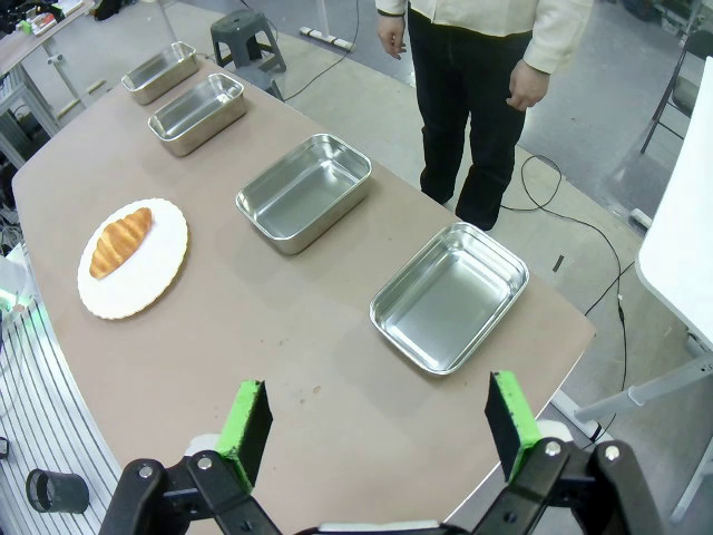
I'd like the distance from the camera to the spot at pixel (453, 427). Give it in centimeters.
45 cm from the camera.
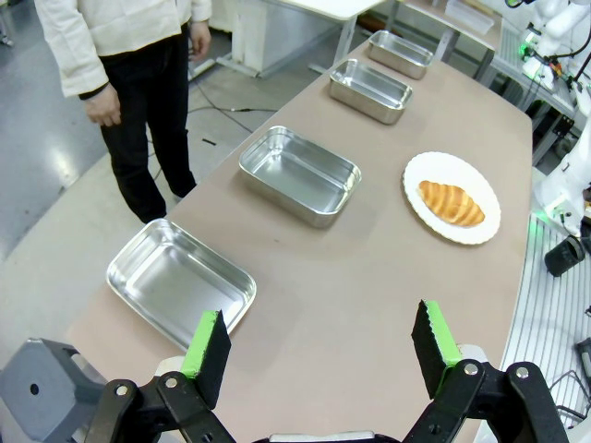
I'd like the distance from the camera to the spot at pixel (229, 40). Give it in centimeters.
245 cm from the camera.
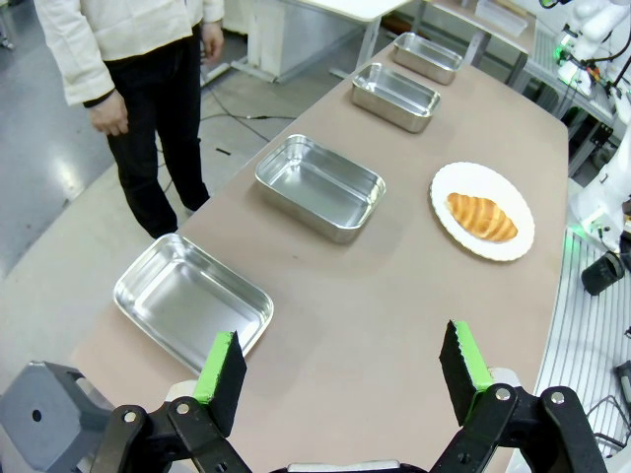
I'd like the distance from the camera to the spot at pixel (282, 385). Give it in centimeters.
42 cm from the camera.
